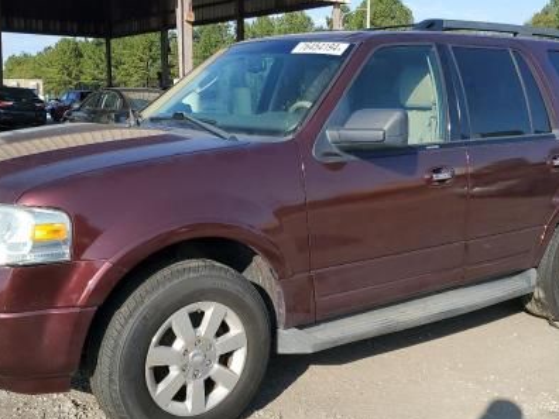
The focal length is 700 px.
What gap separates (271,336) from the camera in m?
3.44

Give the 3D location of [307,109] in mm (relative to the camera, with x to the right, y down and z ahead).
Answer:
(137, -502, 3574)

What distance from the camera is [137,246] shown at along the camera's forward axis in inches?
112

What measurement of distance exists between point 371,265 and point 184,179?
3.92 feet

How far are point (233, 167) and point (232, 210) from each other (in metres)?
0.21

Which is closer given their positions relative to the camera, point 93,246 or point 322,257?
point 93,246

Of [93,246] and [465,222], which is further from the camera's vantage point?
[465,222]

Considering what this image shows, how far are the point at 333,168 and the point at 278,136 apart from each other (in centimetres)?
31

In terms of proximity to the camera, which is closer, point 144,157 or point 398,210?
point 144,157

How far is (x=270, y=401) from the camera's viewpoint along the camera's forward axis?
12.0 ft

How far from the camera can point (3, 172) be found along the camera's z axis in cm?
288

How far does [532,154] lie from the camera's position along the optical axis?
4500mm

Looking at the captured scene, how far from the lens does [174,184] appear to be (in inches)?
118

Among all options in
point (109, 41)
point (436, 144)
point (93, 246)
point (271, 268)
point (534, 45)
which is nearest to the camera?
point (93, 246)

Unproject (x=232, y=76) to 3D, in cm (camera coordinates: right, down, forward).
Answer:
(-28, -78, 420)

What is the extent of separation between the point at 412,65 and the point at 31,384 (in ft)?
8.73

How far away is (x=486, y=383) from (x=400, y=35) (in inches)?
79.8

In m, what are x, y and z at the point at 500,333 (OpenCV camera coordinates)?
(1.51, 0.85, 4.82)

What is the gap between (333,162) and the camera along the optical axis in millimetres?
3489

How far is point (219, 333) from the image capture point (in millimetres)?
3209

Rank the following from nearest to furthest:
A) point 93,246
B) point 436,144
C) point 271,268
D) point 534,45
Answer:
point 93,246
point 271,268
point 436,144
point 534,45

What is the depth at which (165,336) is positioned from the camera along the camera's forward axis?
3034 millimetres

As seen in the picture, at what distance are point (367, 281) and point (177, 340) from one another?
114cm
